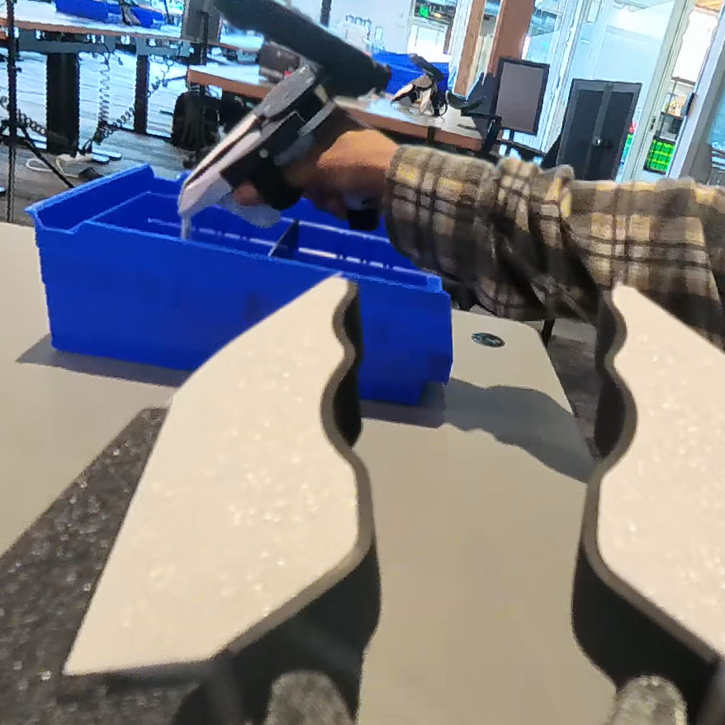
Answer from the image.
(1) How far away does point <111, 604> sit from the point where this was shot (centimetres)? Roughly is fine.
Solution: 7cm
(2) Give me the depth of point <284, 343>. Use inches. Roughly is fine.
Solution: 4in
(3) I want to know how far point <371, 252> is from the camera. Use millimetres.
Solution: 660mm
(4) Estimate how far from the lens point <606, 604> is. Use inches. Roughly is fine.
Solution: 3in
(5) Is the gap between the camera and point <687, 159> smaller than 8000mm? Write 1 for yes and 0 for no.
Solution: 1
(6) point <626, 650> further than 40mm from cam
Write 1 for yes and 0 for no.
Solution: 1
